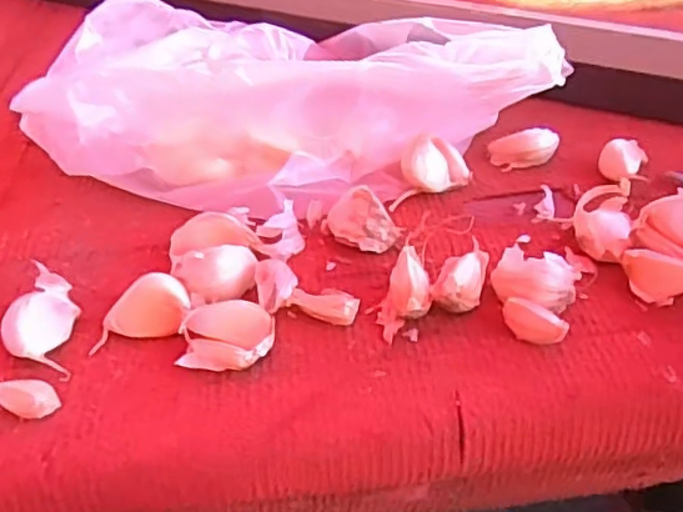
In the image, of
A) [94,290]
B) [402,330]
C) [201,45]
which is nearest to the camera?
[402,330]

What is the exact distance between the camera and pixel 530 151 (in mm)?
353

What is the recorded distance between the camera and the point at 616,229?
293mm

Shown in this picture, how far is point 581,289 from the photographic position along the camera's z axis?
279mm

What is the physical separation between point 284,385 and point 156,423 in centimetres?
4.4

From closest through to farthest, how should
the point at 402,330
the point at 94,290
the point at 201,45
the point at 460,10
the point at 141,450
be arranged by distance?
1. the point at 141,450
2. the point at 402,330
3. the point at 94,290
4. the point at 201,45
5. the point at 460,10

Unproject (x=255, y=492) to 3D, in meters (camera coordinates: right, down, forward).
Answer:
(-0.029, 0.079, 0.237)

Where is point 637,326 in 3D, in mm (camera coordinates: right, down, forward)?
(110, 26, 262)

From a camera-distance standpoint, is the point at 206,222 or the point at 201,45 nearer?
the point at 206,222

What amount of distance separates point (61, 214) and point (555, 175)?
241 mm

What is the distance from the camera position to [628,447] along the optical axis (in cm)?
24.7

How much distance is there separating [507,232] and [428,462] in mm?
117

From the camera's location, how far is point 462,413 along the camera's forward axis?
238 mm

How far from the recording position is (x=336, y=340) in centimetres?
26.4

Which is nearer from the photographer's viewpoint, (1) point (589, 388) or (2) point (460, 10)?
(1) point (589, 388)

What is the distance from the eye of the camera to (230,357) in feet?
0.80

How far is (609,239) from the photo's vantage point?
290mm

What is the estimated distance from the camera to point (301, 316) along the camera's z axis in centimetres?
27.5

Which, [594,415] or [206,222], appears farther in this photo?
[206,222]

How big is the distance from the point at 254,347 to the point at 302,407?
2.7cm

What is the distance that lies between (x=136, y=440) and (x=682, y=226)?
0.22m

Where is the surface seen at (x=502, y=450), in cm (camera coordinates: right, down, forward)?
(5.5, 6.6, 24.2)

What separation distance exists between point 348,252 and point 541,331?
91mm
